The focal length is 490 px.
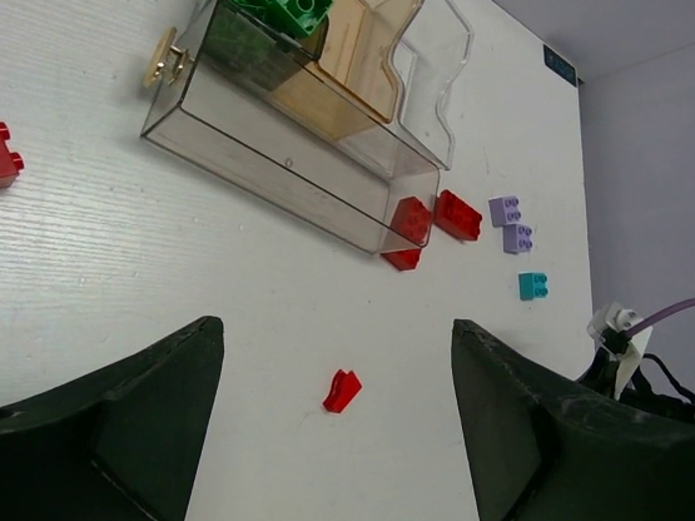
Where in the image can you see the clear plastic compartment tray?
[288,170]

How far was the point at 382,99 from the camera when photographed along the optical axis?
405mm

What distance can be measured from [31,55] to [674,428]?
0.35 m

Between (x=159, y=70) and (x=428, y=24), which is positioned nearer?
(x=159, y=70)

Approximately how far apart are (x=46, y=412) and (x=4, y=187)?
24.7cm

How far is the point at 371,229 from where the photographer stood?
0.40 metres

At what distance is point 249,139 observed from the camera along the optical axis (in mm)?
380

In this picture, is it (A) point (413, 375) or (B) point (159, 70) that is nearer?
(B) point (159, 70)

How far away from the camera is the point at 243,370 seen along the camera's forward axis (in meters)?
0.36

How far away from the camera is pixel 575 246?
0.73m

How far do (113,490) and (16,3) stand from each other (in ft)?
1.03

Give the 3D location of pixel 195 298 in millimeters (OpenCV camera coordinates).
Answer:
(-104, 26, 338)

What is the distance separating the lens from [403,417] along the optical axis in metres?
0.46

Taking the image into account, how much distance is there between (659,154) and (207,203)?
2.351ft

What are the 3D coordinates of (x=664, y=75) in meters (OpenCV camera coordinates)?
(0.491, -0.286, 0.756)

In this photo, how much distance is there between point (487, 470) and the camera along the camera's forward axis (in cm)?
10.7

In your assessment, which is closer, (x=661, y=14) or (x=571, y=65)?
(x=661, y=14)

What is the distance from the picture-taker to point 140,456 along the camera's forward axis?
93 mm
